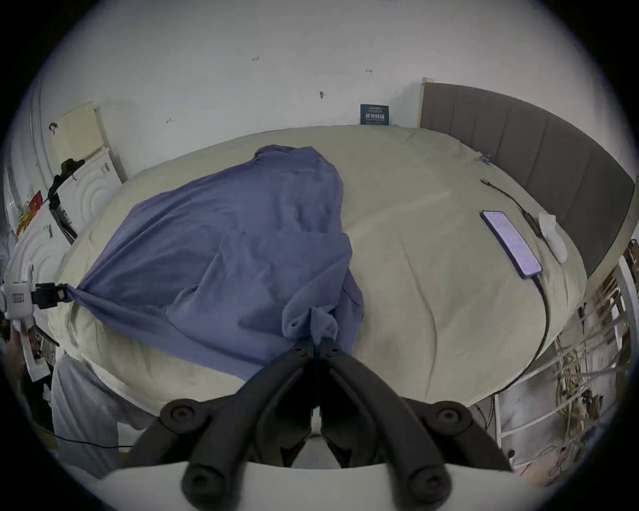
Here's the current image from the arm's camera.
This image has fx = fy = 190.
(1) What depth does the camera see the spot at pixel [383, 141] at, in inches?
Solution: 21.7 inches.
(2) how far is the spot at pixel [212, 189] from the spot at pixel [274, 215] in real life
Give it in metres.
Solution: 0.203 metres.
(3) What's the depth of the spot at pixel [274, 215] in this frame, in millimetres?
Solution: 279 millimetres.
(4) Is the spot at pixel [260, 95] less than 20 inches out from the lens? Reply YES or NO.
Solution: NO.
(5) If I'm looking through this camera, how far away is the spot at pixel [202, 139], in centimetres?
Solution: 90.9 centimetres.
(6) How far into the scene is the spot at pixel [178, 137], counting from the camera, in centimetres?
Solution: 85.6 centimetres.
